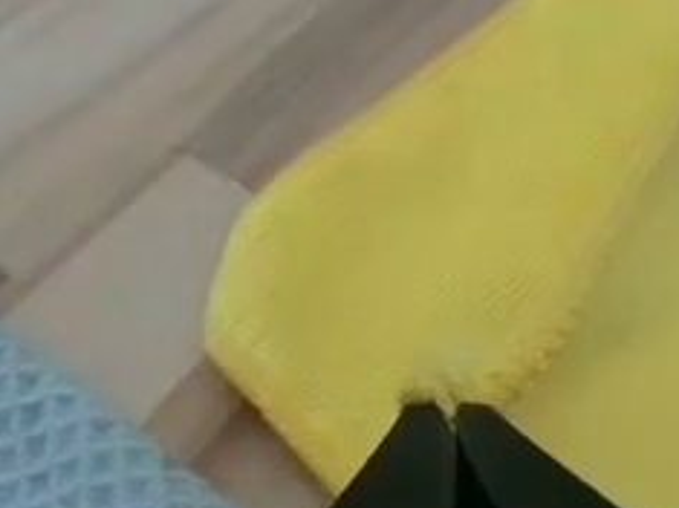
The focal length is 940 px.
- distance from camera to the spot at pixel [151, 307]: 20.8 centimeters.
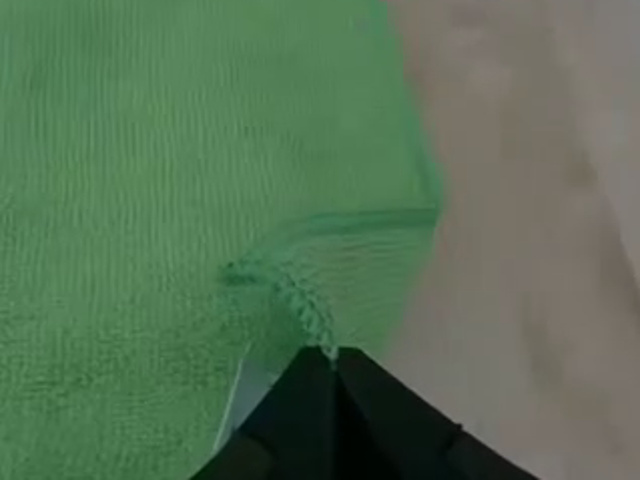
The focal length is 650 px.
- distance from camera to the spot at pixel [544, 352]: 19.3 centimeters.
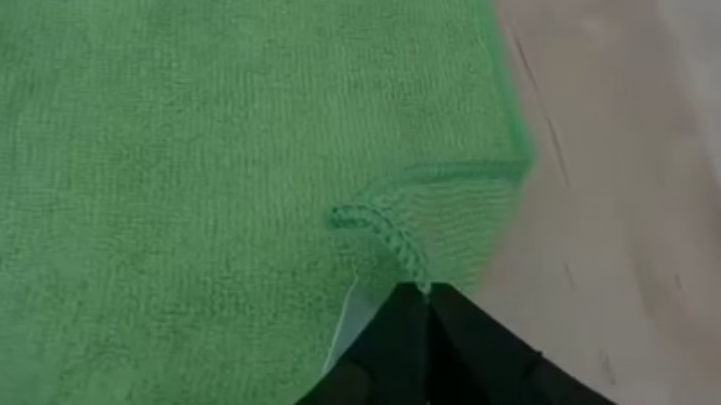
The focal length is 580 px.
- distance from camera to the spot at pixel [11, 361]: 13.4 centimeters.
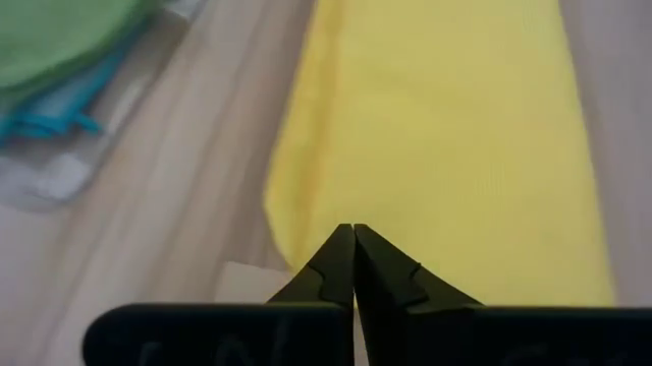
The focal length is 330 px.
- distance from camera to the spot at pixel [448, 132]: 17.7 centimeters.
